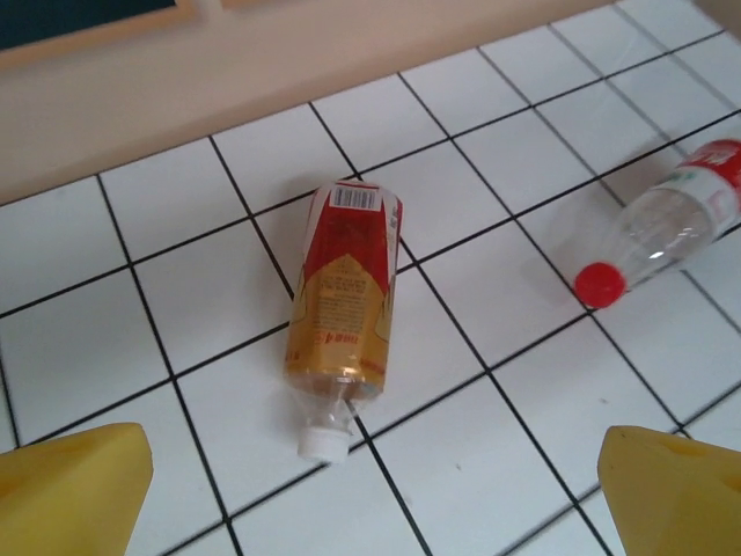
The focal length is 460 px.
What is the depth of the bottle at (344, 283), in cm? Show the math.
Actual span: about 18.1 cm
Opposite edges: (325, 461), (356, 182)
Span in pixels = sqrt((356 - 325)^2 + (461 - 182)^2) = 281 px
Distance from the camera = focal length * actual span / span in pixels = 460 * 18.1 / 281 = 29.6 cm
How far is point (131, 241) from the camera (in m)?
0.36
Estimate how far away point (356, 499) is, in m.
0.29
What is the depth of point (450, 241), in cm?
38.1
